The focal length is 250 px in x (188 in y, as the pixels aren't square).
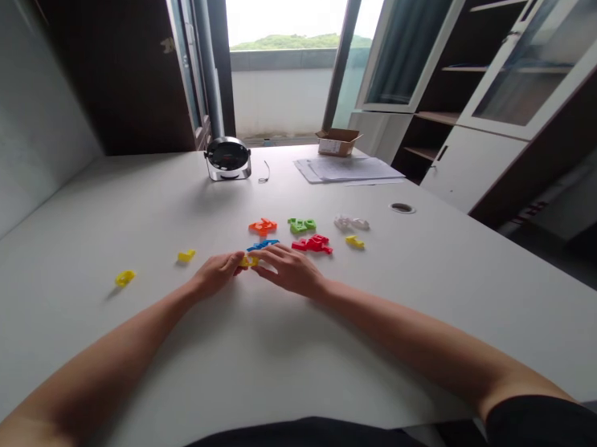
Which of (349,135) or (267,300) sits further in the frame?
(349,135)

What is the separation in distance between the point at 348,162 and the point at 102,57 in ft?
3.475

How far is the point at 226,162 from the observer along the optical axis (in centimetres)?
78.5

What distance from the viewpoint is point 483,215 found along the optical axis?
181.8 centimetres

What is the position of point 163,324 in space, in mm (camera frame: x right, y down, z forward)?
(-198, 198, 350)

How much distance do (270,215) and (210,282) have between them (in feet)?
1.033

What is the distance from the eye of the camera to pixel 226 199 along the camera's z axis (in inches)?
29.33

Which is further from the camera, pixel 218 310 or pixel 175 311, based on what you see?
pixel 218 310

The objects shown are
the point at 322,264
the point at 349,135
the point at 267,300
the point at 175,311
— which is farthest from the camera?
the point at 349,135

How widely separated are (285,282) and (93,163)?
111.5cm

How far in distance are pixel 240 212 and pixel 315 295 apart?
36.8 cm

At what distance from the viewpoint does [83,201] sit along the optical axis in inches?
25.61

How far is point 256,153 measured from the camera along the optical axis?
1.077 metres

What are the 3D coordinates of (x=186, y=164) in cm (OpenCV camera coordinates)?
(-46.2, -32.6, 95.8)

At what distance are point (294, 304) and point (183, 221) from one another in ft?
1.286

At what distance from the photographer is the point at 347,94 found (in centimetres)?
230.2

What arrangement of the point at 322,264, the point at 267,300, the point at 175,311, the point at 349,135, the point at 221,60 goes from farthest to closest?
1. the point at 221,60
2. the point at 349,135
3. the point at 322,264
4. the point at 267,300
5. the point at 175,311

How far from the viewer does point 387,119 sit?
78.47 inches

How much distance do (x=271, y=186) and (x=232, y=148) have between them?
21.2cm

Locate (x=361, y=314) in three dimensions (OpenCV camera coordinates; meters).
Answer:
(0.086, 0.172, 0.400)

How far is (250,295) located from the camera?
46.1cm

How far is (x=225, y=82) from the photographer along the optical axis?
5.528ft

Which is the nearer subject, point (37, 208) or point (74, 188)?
point (37, 208)
